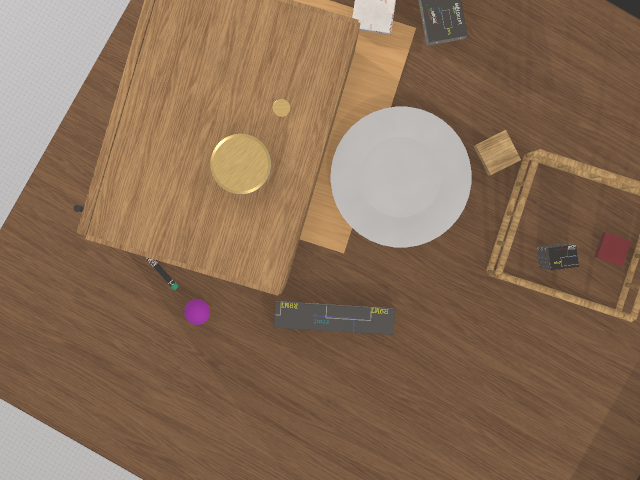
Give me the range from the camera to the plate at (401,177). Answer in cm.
378
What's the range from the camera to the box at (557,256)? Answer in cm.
359
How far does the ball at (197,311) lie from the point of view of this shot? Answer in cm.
374
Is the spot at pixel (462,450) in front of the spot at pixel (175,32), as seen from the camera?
no
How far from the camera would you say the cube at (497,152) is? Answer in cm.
373
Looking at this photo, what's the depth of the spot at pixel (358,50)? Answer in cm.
378
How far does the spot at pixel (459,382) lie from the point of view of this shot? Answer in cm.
379
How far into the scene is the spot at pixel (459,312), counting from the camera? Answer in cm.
379
